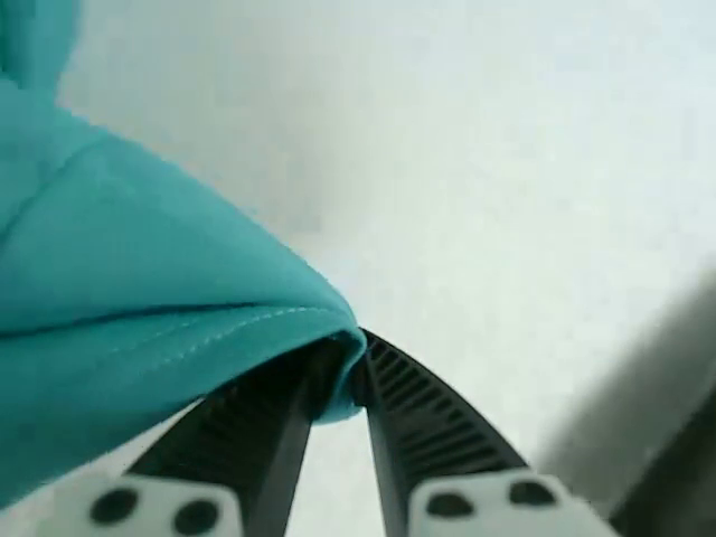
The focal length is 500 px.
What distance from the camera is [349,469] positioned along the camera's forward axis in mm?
173

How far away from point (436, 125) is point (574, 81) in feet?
0.149

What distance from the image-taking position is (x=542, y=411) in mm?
176

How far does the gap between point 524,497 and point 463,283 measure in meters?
0.098

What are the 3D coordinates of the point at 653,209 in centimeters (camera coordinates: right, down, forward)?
(9.4, -2.0, 16.8)

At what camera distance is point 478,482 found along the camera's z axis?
3.00 inches

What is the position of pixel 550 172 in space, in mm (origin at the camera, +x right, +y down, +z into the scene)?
(58, -31, 163)

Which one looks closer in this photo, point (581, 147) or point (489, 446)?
point (489, 446)

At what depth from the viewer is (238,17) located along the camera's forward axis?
0.488ft

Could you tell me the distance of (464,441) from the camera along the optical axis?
88 millimetres

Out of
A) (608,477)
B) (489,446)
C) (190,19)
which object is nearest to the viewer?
(489,446)

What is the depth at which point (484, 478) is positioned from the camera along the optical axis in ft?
0.253

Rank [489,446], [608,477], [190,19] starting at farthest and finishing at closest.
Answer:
1. [608,477]
2. [190,19]
3. [489,446]

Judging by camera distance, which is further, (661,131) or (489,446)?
(661,131)

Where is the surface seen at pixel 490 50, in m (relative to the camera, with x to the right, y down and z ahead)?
(0.037, -0.067, 0.156)

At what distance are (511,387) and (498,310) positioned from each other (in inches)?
1.10

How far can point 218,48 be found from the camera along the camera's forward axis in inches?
5.88

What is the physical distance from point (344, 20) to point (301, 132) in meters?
0.035

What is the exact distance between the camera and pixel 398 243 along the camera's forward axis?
0.163 meters

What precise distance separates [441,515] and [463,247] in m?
0.104

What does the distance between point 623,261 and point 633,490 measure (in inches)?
2.99

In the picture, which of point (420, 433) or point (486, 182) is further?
point (486, 182)

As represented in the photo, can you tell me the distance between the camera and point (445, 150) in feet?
0.523
